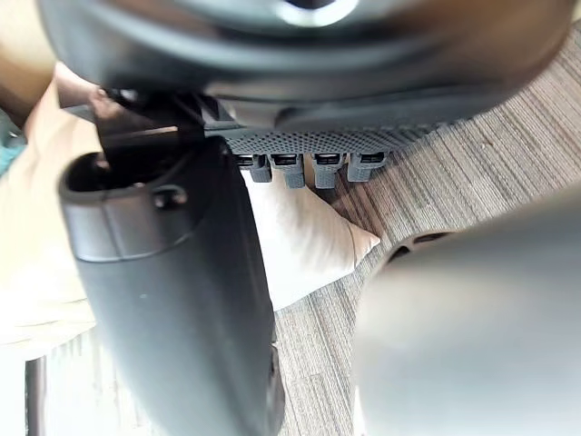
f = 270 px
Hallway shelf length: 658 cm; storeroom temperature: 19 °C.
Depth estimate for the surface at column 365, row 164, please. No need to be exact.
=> 4 inches
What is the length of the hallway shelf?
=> The hallway shelf is 658 cm long.
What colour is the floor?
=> The floor is grey.
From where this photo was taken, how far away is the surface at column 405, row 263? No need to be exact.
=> 3 inches
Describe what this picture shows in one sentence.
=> A close-up view past dark gripper parts shows pale, cushion-like fabric items lying on a streaky grey floor.
